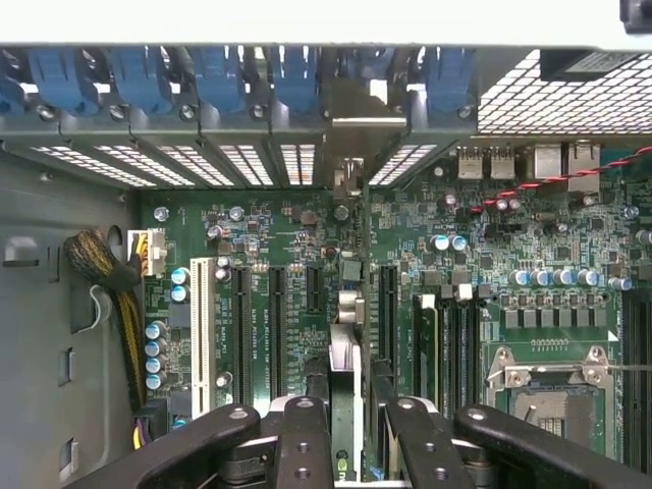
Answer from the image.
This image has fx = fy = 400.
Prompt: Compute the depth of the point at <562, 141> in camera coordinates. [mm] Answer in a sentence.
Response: That's 199 mm.

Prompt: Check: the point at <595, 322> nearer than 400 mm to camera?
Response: yes

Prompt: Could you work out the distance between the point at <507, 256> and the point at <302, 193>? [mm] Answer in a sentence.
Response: It comes to 123 mm.

